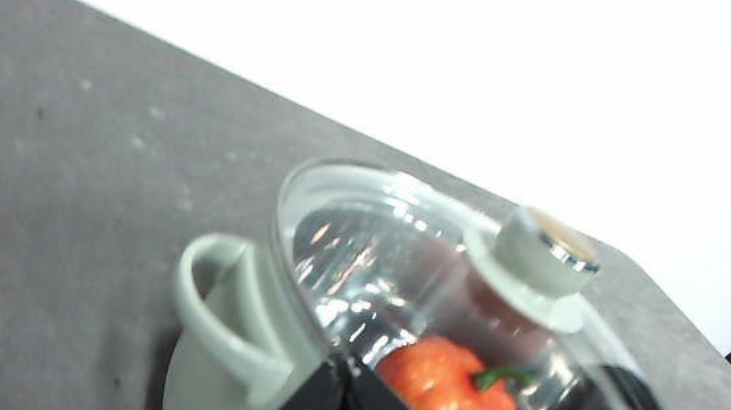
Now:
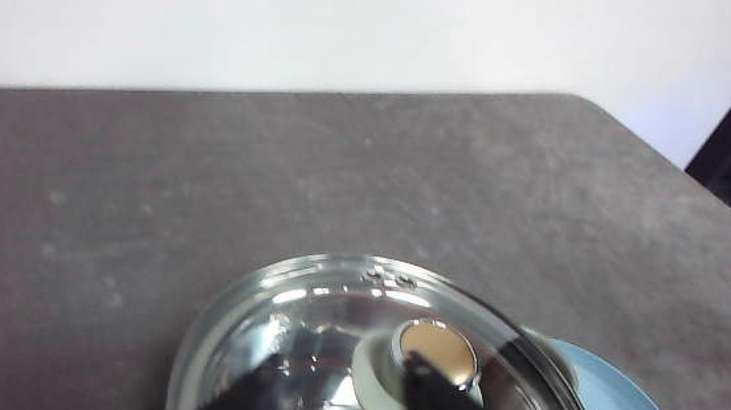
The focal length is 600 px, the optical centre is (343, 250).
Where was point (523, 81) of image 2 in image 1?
[580, 219]
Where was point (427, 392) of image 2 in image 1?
on the gripper
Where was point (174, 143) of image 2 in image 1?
[268, 125]
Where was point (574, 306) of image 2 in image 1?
hidden
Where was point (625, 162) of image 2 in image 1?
[664, 318]
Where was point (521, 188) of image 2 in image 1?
hidden
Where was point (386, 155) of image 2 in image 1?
hidden
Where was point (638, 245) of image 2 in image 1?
[672, 384]
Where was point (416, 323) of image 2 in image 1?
[546, 215]
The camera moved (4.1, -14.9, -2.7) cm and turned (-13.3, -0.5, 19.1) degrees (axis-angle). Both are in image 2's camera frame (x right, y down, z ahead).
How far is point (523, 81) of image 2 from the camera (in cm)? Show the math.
Match in image 1: (580, 219)
Lens distortion: small
With the camera's turn undone = (580, 219) rotated by (13.3, 0.5, -19.1) degrees = (551, -6)
Disparity in y = -6 - 81 = -87 px
Pixels from centre = -6 - 250 = -256 px
Depth = (focal length * move down - pixels from centre * move ahead) / disparity = (600 * (-14.9) - (-256) * (-2.7)) / (-87) = (-8940 - 691.2) / (-87) = -9631.2 / (-87) = 110.7 cm
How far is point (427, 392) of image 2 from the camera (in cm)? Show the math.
Match in image 1: it moves with the camera, so can't triangulate
Depth ~ 10.9 cm
